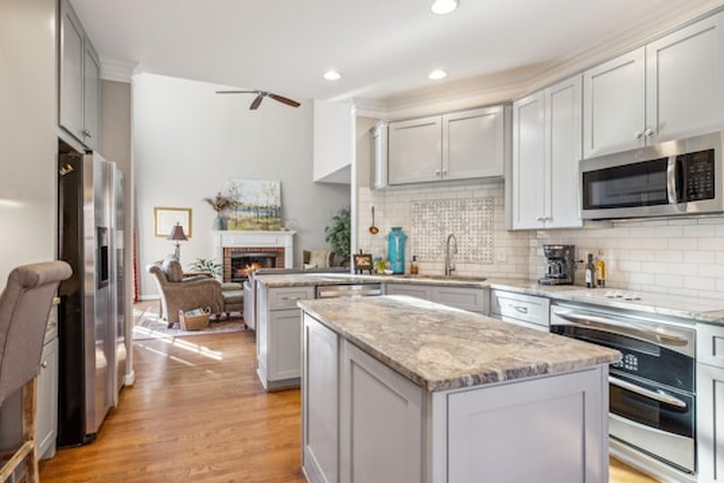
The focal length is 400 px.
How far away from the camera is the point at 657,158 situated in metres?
2.36

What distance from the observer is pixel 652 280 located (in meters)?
2.71

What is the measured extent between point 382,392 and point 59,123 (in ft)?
7.44

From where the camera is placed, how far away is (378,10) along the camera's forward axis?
2504 millimetres

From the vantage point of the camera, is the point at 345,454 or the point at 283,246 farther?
the point at 283,246

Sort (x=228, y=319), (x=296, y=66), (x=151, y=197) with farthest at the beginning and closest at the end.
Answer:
1. (x=151, y=197)
2. (x=228, y=319)
3. (x=296, y=66)

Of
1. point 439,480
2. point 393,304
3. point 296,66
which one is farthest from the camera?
point 296,66

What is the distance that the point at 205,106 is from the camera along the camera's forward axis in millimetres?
8589

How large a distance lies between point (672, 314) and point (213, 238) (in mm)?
7929

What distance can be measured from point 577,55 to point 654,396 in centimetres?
237

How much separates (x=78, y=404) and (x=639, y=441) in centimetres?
311

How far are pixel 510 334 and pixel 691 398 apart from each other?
1.23 meters

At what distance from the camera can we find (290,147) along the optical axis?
9194mm

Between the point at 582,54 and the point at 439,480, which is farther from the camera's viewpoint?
the point at 582,54

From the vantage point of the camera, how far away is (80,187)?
220cm

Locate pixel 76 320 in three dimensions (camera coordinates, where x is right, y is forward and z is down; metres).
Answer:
(-1.66, 2.24, 0.46)

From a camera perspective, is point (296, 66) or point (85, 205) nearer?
point (85, 205)

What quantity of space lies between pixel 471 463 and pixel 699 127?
2.22 m

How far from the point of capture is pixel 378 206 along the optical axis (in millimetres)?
4168

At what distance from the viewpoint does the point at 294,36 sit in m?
2.83

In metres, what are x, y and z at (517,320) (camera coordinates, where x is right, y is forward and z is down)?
(1.12, 2.95, 0.57)

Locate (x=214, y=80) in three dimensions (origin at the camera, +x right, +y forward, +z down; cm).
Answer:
(-133, 356, -146)

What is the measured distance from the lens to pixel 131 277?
3.23 meters
